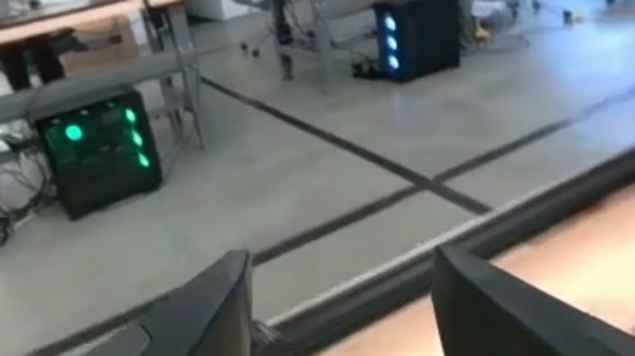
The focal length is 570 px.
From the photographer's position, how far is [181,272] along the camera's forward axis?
2040 mm

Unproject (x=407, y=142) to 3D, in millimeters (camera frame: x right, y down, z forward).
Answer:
(433, -170, 2783)

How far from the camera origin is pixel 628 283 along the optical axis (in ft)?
1.17

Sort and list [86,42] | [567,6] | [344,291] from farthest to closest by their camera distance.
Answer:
1. [567,6]
2. [86,42]
3. [344,291]

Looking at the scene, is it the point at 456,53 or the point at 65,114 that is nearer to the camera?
the point at 65,114

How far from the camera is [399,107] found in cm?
323.5

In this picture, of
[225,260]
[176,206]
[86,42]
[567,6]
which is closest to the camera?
[225,260]

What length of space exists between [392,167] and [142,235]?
112.1 centimetres

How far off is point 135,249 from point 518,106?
2031mm

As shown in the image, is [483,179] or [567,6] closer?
[483,179]

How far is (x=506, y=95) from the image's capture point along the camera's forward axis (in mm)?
3155

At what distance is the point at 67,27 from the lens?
2403mm

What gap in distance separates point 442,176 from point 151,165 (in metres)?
1.35

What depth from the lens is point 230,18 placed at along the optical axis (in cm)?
599.3

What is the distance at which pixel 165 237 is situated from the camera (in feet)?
7.51

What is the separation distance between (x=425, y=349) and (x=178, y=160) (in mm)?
2822

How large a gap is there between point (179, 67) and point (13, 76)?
0.81 metres

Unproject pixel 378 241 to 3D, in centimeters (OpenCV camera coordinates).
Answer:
(21.2, 22.4, 203.7)

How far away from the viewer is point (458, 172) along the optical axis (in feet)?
7.93

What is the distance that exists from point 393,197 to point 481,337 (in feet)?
7.34

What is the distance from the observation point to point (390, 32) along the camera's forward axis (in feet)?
11.47

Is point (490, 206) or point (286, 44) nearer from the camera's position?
point (490, 206)

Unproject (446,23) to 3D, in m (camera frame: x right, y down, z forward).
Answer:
(0.793, -0.956, 3.557)
